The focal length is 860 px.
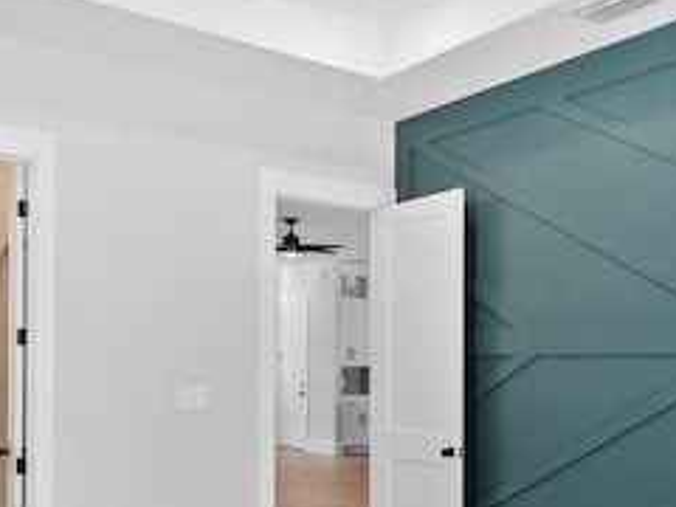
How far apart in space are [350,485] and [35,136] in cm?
631

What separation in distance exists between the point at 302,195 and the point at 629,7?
2128mm

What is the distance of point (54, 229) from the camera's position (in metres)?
4.36

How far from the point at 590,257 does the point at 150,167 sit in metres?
2.34

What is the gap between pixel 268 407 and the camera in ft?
16.2

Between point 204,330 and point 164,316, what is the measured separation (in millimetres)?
241

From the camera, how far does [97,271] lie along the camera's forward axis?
447cm

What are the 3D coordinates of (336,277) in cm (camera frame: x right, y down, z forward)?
(0, 41, 1317)

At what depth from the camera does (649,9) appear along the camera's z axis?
398 cm

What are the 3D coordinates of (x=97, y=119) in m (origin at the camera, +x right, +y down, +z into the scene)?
(-1.21, -0.65, 4.55)

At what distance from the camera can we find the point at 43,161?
14.3 feet

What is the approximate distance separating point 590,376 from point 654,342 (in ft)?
1.41

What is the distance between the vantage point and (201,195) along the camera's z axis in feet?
15.9

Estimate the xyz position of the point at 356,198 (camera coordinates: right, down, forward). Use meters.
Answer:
(0.12, -0.32, 5.46)

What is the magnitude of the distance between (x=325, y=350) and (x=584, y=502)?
897 cm

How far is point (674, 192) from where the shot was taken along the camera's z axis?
402 cm

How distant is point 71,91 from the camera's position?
4505 millimetres

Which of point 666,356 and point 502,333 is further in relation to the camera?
point 502,333

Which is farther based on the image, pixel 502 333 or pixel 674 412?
pixel 502 333

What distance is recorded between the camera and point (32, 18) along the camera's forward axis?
4.18 meters
